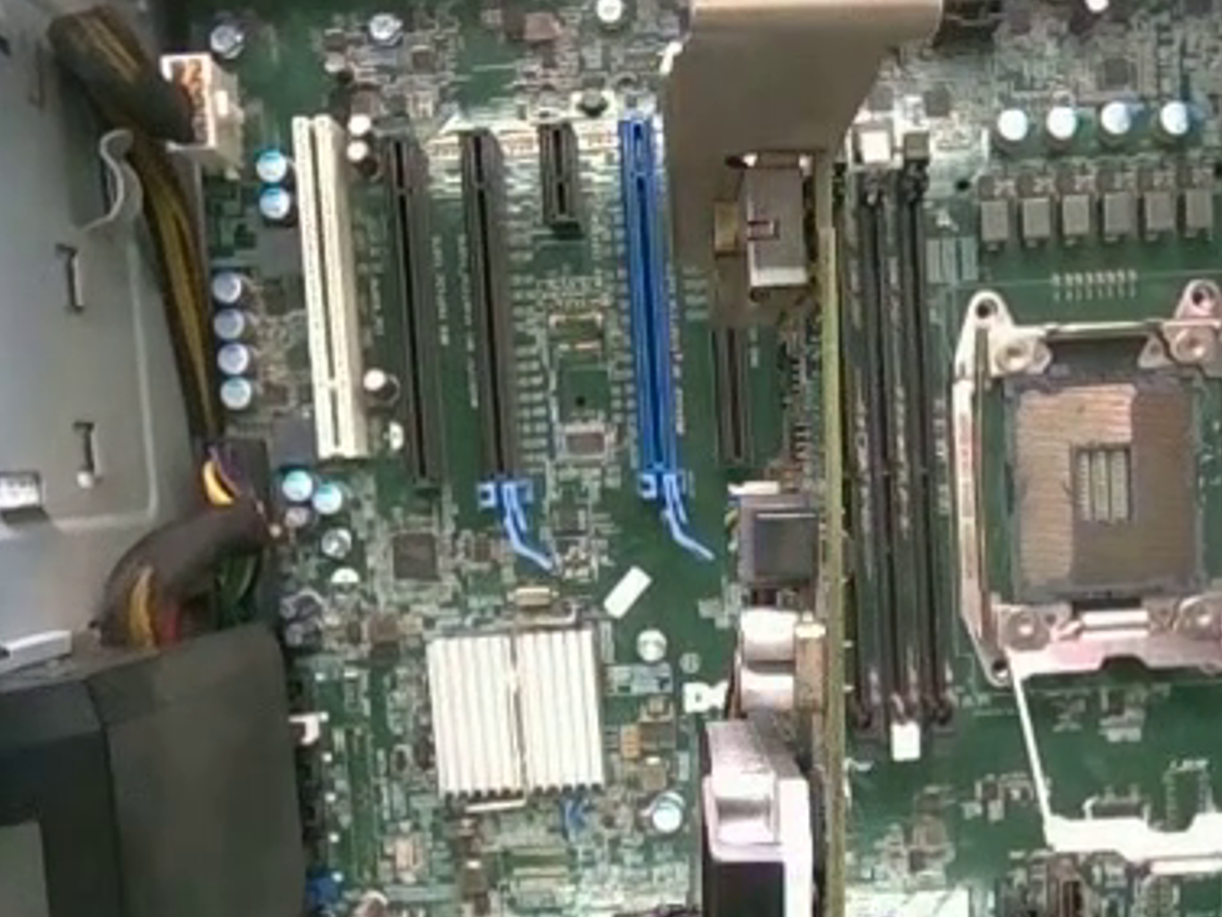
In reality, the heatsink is 44 millimeters wide.
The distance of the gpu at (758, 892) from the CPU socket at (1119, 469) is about 236 millimeters.
